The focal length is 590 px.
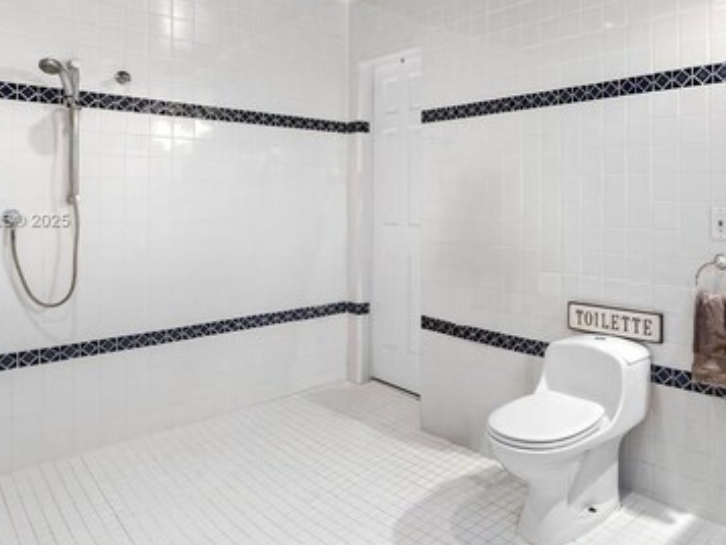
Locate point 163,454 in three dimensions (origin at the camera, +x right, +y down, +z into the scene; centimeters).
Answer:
(-94, 88, 318)

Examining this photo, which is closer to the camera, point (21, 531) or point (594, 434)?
point (594, 434)

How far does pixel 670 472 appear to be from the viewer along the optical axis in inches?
89.7

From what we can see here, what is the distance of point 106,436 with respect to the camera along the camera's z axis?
10.8 ft

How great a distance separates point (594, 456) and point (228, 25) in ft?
9.77

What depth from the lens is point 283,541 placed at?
234 cm

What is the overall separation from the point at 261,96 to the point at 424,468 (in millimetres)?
2313

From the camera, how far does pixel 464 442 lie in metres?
3.09

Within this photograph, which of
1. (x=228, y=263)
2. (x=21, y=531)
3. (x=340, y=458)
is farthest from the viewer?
(x=228, y=263)

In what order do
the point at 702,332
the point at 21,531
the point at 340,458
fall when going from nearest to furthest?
the point at 702,332
the point at 21,531
the point at 340,458

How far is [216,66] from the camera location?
11.3 ft

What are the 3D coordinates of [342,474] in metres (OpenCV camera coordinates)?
(-0.07, 0.92, 2.84)

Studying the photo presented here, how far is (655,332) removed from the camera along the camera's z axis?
2237mm

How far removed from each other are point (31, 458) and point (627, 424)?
8.79ft

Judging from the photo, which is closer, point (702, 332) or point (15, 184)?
point (702, 332)

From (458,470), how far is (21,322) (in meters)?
2.12

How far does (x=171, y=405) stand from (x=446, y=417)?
1.49 m

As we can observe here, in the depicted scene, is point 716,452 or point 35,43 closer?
point 716,452

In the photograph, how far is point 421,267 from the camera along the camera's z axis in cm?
333

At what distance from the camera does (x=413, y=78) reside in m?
3.59

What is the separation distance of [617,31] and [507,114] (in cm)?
66

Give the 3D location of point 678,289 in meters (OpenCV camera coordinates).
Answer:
(1.25, 0.07, 2.16)

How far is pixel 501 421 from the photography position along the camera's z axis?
2.17 metres
